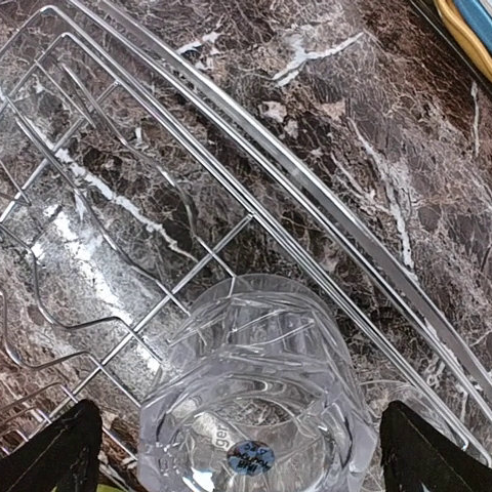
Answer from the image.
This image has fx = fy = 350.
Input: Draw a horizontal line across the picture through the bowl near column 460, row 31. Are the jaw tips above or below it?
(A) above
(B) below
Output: B
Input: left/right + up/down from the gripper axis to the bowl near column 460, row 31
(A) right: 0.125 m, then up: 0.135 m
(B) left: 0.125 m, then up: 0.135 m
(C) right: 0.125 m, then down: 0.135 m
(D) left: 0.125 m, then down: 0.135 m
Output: A
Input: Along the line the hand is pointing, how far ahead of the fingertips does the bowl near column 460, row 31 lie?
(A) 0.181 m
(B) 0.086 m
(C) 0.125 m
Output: C
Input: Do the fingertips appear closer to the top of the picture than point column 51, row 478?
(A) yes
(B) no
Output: A
